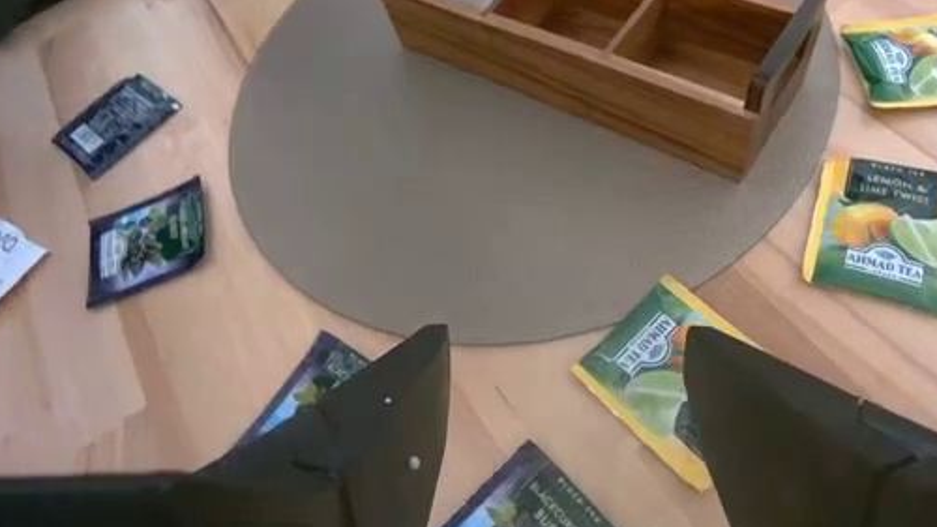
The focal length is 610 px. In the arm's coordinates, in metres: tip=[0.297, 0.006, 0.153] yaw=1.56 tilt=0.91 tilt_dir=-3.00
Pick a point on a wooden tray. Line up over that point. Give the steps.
Wooden tray: pixel (662, 53)
Where the gripper would land: (626, 496)
Gap right in the picture ≈ 0.043 m
Gap up in the picture ≈ 0.238 m
Picture right, in the arm's axes = (cos(yaw), sin(yaw)) = (cos(1.56), sin(1.56)) = (0.011, 1.000)
Picture up, in the arm's axes = (-sin(yaw), cos(yaw)) = (-1.000, 0.011)
Move = gap right × picture right + gap up × picture up = 0.043 × (0.011, 1.000) + 0.238 × (-1.000, 0.011) = (-0.238, 0.046) m
Goal = tip + move = (0.297, 0.006) + (-0.238, 0.046) = (0.059, 0.052) m
Length of the move = √((-0.238)² + 0.046²) = 0.242 m
Already lined up (within 0.02 m)? 0.242 ≥ 0.02, so no
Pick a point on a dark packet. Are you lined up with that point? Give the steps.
Dark packet: pixel (150, 237)
Where the gripper would land: (626, 496)
Gap right in the picture ≈ -0.268 m
Gap up in the picture ≈ 0.152 m
Picture right, in the arm's axes = (cos(yaw), sin(yaw)) = (cos(1.56), sin(1.56)) = (0.011, 1.000)
Picture up, in the arm's axes = (-sin(yaw), cos(yaw)) = (-1.000, 0.011)
Move = gap right × picture right + gap up × picture up = -0.268 × (0.011, 1.000) + 0.152 × (-1.000, 0.011) = (-0.155, -0.266) m
Goal = tip + move = (0.297, 0.006) + (-0.155, -0.266) = (0.142, -0.260) m
Length of the move = √((-0.155)² + (-0.266)²) = 0.308 m
Lined up (within 0.02 m)? 0.308 ≥ 0.02, so no
